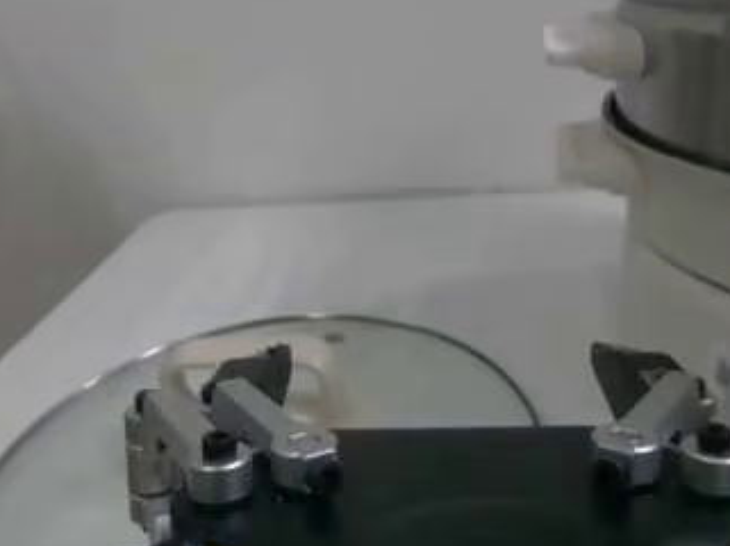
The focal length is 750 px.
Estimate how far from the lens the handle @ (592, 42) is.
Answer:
about 35.2cm
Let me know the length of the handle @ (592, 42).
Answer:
about 4.6cm
